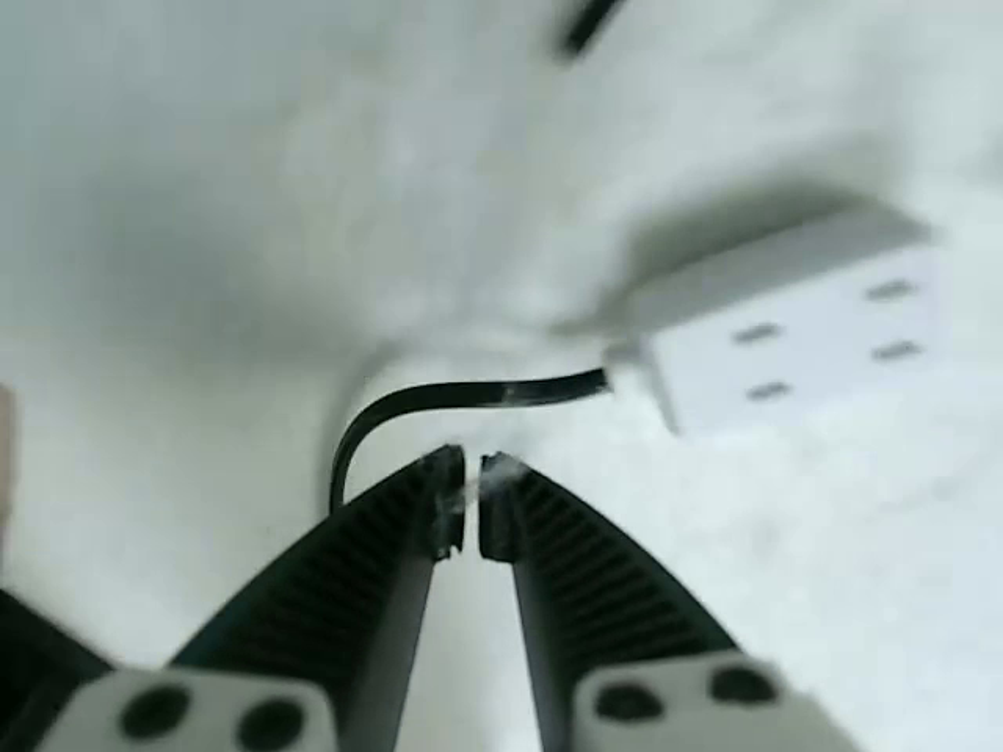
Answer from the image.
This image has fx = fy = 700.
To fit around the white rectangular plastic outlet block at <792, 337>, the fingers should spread 3.3 centimetres.
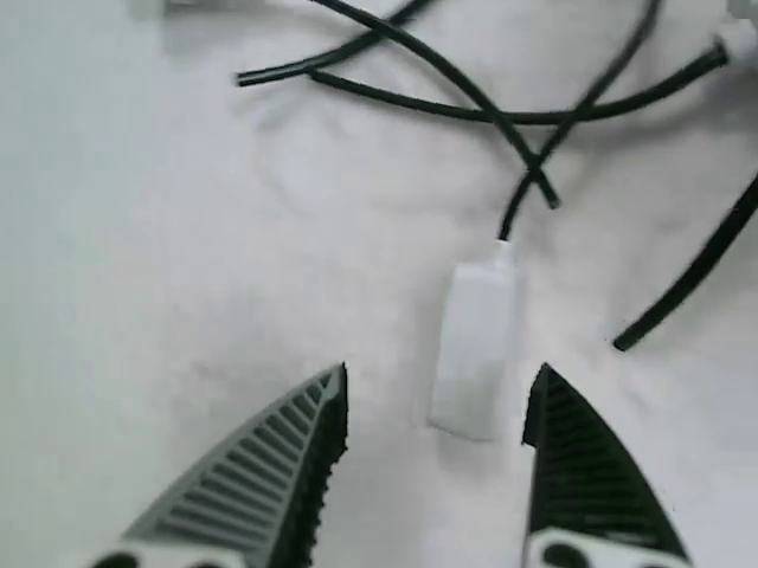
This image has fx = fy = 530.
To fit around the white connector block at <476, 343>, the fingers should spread 2.4 centimetres.
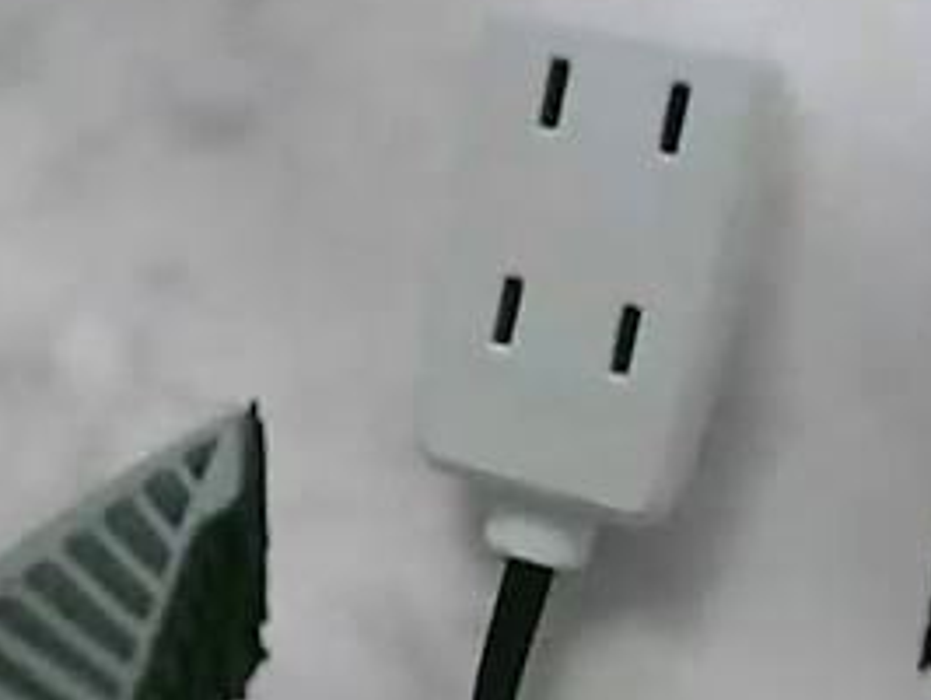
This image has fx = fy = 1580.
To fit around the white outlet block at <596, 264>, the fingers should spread 3.1 centimetres.
